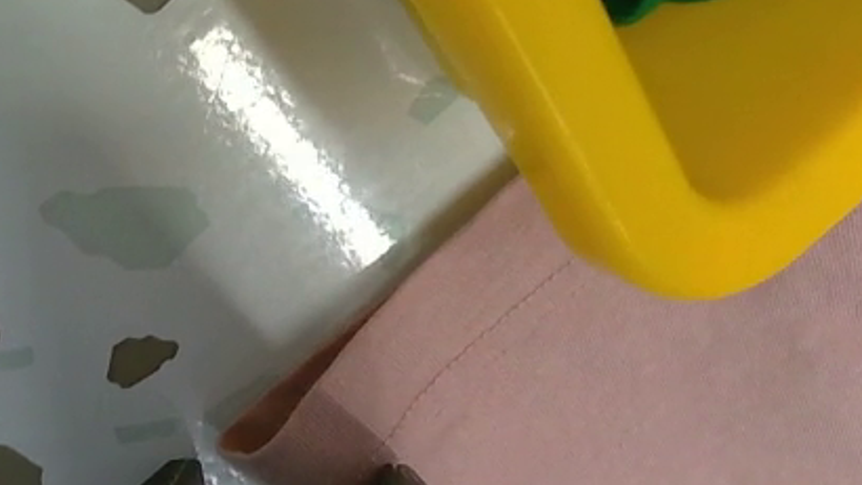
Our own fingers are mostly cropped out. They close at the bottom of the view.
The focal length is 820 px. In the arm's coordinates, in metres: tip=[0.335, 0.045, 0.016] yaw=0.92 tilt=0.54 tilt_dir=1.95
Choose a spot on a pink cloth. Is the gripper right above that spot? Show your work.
Pink cloth: at (757, 465)
Where the gripper would land: (286, 472)
Gap right in the picture ≈ 0.115 m
Gap up in the picture ≈ -0.018 m
Picture right, in the arm's axes = (cos(yaw), sin(yaw)) = (cos(0.92), sin(0.92)) = (0.606, 0.796)
Picture up, in the arm's axes = (-sin(yaw), cos(yaw)) = (-0.796, 0.606)
Move = gap right × picture right + gap up × picture up = 0.115 × (0.606, 0.796) + (-0.018) × (-0.796, 0.606) = (0.084, 0.081) m
New position = tip + move = (0.335, 0.045) + (0.084, 0.081) = (0.419, 0.126) m
Length of the move = √(0.084² + 0.081²) = 0.117 m
Lined up (within 0.02 m)? 0.117 ≥ 0.02, so no
